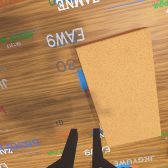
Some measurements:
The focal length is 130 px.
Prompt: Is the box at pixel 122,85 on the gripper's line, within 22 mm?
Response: no

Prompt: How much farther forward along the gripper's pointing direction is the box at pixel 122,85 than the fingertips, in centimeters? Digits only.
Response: 5.4

